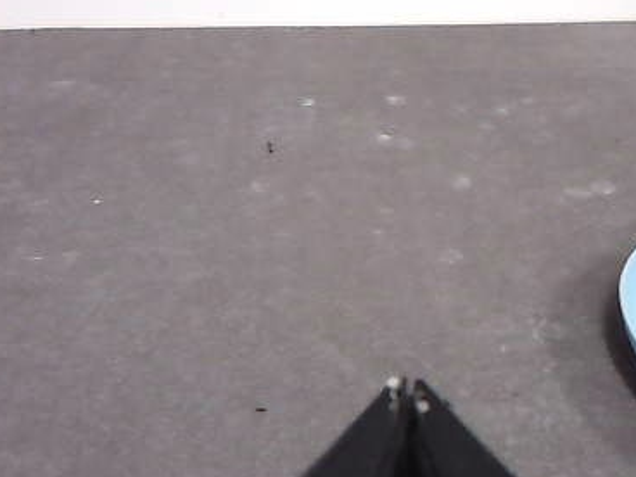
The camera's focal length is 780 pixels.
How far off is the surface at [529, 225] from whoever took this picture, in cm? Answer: 42.3 cm
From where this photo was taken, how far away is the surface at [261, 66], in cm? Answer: 65.4 cm
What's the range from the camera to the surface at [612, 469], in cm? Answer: 27.1 cm
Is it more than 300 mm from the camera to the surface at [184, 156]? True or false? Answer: True
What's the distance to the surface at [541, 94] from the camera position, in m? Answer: 0.594 m
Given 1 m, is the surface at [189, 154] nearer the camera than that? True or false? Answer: True
